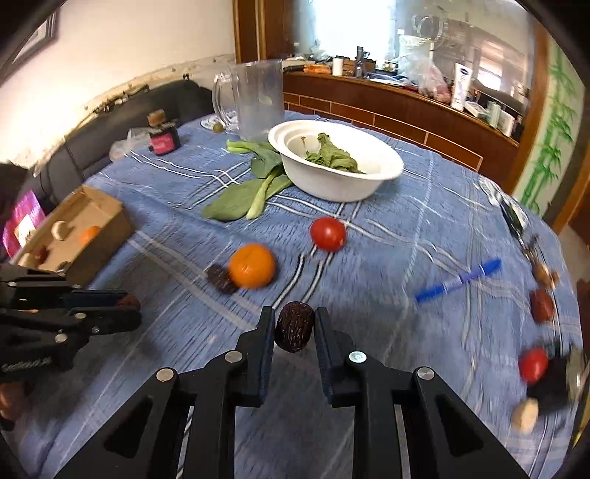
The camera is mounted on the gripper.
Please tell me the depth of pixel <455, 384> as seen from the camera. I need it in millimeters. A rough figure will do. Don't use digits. one hundred eleven millimetres
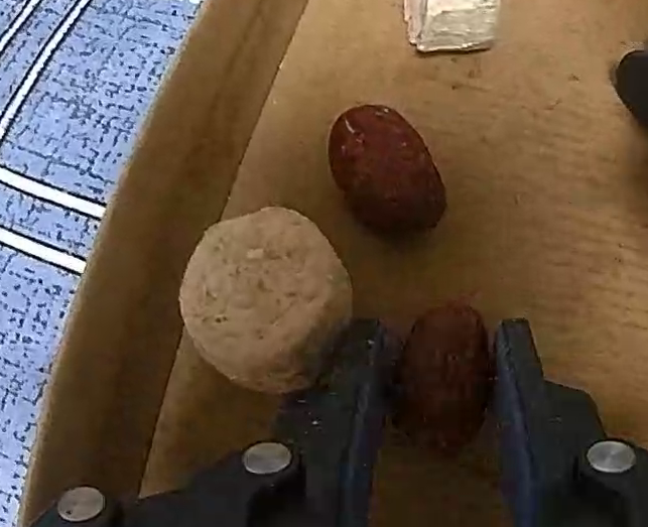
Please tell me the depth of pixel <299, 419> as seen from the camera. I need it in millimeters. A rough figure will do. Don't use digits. ninety-three millimetres
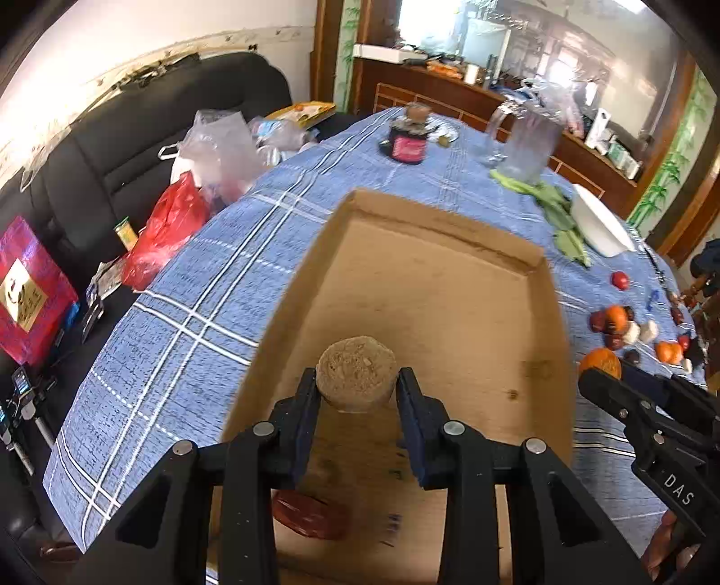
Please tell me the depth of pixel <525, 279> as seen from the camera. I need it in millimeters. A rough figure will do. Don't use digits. two hundred fifty-five millimetres
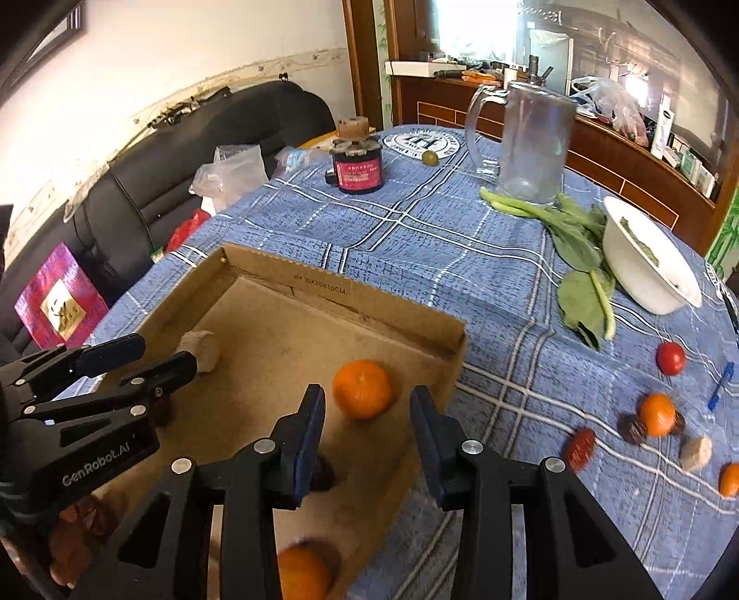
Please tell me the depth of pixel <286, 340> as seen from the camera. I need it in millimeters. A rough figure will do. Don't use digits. one hundred ninety-four millimetres
